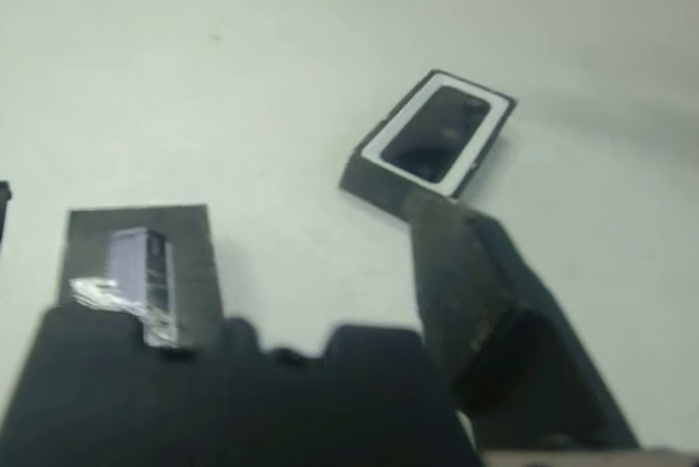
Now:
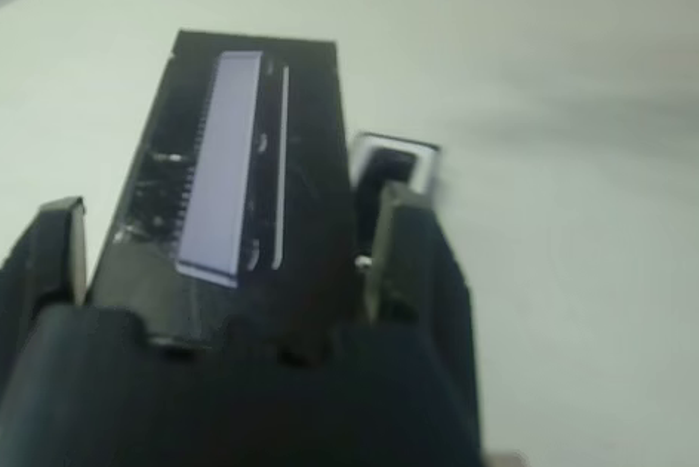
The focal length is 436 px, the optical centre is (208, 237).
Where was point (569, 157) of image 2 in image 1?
[645, 148]
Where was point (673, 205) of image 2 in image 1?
out of view
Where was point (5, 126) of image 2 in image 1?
[59, 4]
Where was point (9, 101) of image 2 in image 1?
out of view
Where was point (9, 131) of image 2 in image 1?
[63, 9]
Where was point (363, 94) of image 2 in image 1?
[440, 46]
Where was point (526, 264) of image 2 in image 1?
[580, 236]
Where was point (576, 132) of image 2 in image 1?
[656, 127]
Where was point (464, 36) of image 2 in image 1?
[557, 16]
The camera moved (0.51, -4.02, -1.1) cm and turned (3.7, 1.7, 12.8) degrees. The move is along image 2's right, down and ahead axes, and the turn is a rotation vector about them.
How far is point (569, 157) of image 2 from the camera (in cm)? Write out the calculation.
In image 1: (645, 148)
Lens distortion: too large to triangulate
Depth ≈ 27.1 cm
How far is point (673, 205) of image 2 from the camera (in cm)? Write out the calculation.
In image 1: out of view, so can't triangulate
Depth ≈ 23.4 cm
